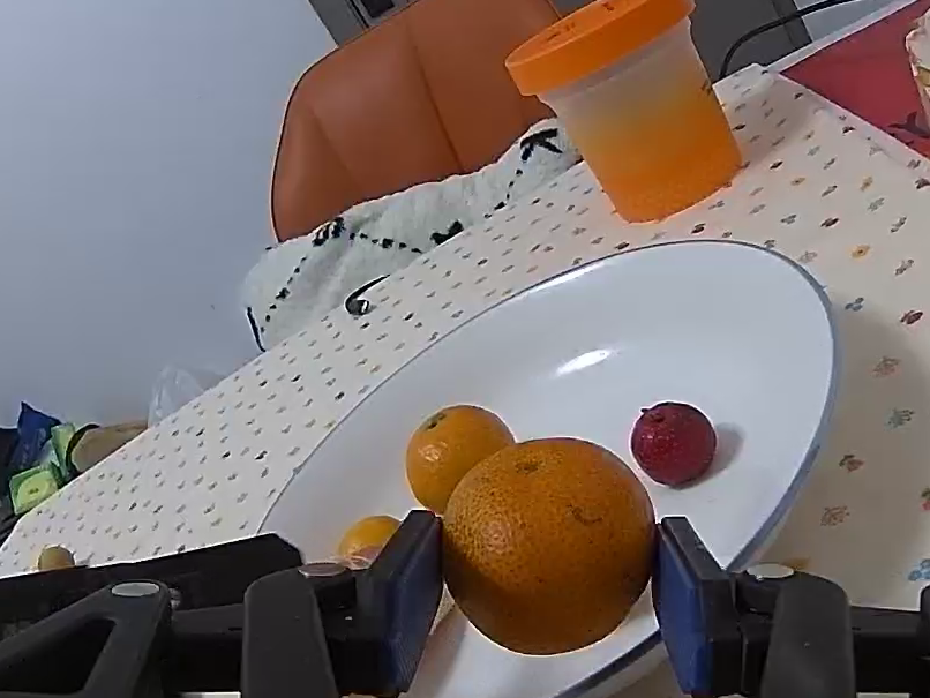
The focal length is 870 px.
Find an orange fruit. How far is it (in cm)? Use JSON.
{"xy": [550, 530], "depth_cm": 12.5}
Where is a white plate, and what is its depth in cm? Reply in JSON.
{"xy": [724, 327], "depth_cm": 27.7}
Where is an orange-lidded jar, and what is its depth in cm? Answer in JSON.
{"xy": [621, 76], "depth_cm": 40.5}
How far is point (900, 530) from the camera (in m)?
0.199
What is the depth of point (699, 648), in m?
0.095
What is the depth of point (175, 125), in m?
1.688
